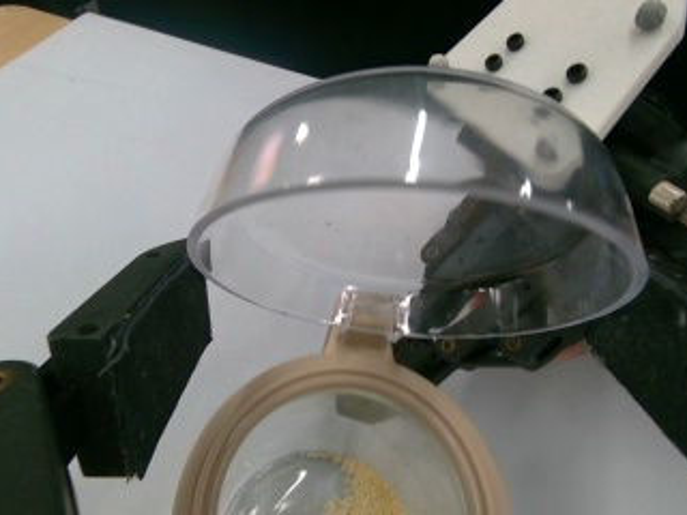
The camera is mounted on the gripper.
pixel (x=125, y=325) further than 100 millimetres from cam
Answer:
no
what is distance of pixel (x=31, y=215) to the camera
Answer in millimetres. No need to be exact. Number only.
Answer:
257
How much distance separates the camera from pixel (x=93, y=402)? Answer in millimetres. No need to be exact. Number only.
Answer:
68
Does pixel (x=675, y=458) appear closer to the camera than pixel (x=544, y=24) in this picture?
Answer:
no
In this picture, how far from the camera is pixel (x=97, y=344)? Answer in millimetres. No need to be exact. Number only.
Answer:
65
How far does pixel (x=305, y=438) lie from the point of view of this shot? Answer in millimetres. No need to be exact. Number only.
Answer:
206
